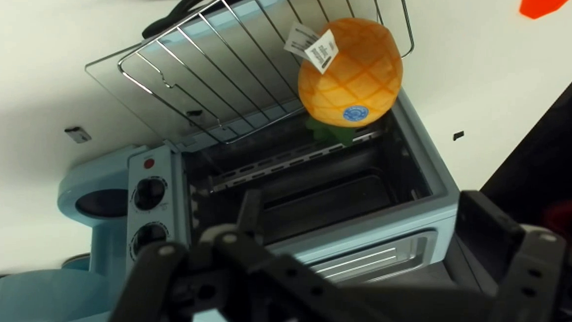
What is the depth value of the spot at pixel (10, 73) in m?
It's about 0.333 metres away.
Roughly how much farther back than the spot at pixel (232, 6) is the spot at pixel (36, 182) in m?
0.200 metres farther.
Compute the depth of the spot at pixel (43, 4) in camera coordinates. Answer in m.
Approximately 0.288 metres.
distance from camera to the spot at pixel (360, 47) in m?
Estimated at 0.258 metres.
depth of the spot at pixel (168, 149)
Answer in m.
Depth: 0.416 metres.
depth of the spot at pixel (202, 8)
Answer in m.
Looks like 0.267 metres.
